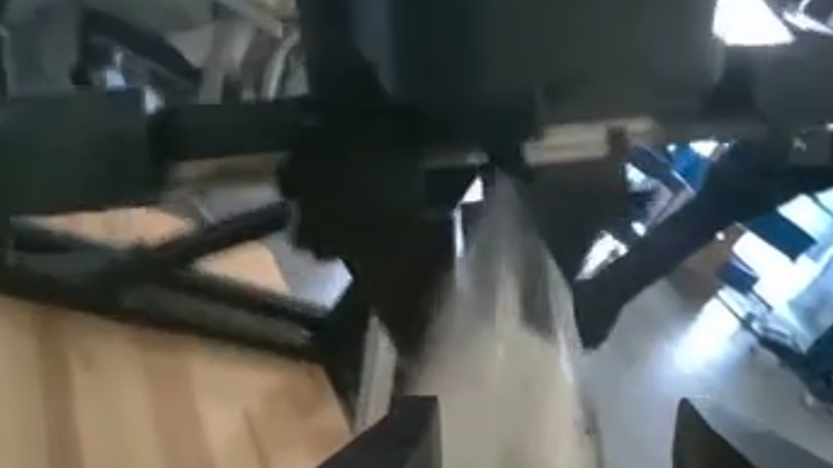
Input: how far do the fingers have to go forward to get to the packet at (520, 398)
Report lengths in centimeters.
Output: Roughly 3.5 cm ahead of the tips.
